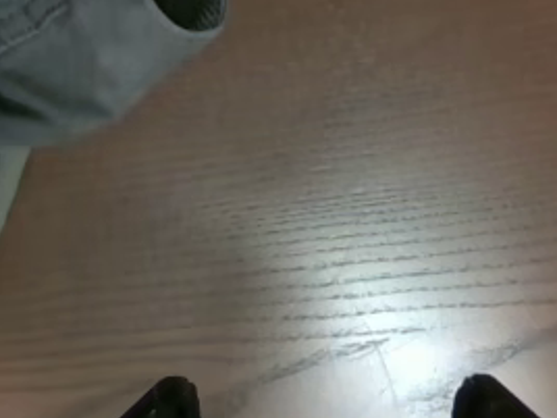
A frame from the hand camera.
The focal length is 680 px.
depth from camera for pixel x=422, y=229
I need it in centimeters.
Around 28.7 centimeters.
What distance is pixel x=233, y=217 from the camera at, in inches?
The camera is 11.4 inches from pixel x=233, y=217.
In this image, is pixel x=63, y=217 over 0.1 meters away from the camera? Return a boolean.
True
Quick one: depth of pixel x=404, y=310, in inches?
About 11.8 inches.
